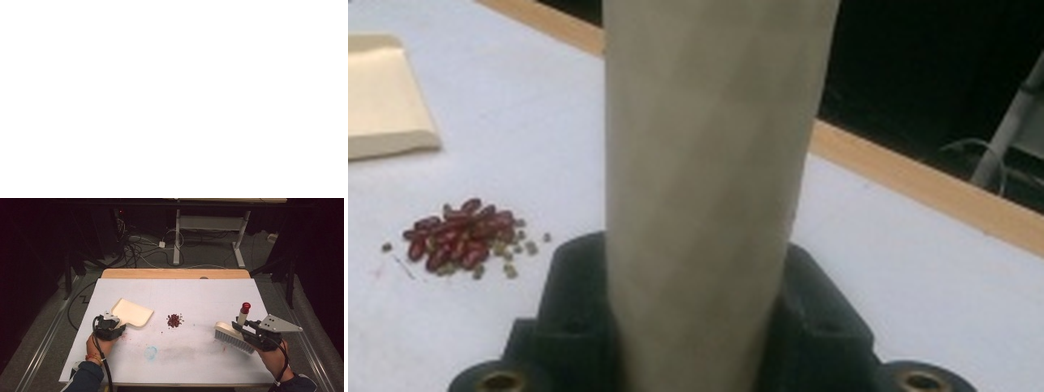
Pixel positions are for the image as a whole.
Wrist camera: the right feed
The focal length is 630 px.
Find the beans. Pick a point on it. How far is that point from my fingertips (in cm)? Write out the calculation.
Where the fingertips would meet: at (673, 304), depth: about 11.2 cm
Beans: at (464, 237), depth: about 34.6 cm
Forward = object depth - fingertip depth = 34.6 - 11.2 = 23.4 cm
Right of the fingertips: about -9.6 cm
Down from the fingertips: about -2.3 cm
Total distance = sqrt(forward^2 + right^2 + down^2) = sqrt(23.4^2 + (-9.6)^2 + (-2.3)^2) = 25.4 cm
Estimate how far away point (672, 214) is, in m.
0.071
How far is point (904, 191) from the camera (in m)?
0.469
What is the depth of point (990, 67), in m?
1.562
